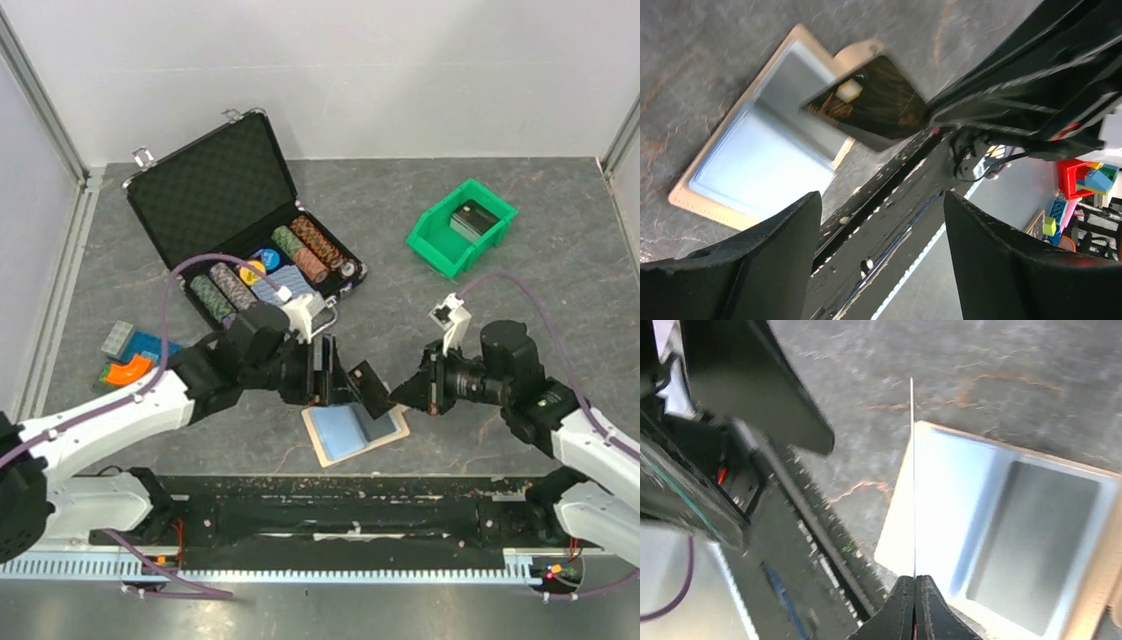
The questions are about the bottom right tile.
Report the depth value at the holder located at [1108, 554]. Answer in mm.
about 214 mm
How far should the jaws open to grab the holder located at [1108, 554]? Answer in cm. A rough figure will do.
about 10 cm
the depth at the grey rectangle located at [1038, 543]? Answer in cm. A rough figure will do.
about 23 cm
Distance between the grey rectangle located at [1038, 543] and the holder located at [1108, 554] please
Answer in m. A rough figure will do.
about 0.04 m
